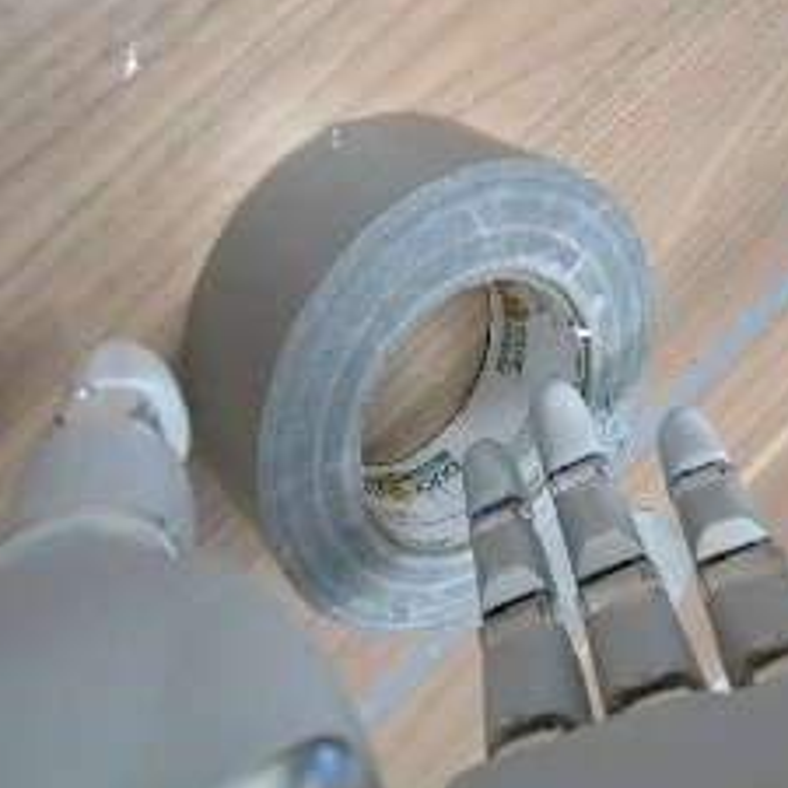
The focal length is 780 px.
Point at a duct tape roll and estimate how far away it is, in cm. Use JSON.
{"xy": [411, 211], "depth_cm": 17.3}
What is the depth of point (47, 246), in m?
0.178
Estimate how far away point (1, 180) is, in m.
0.167
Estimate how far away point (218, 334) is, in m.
0.191
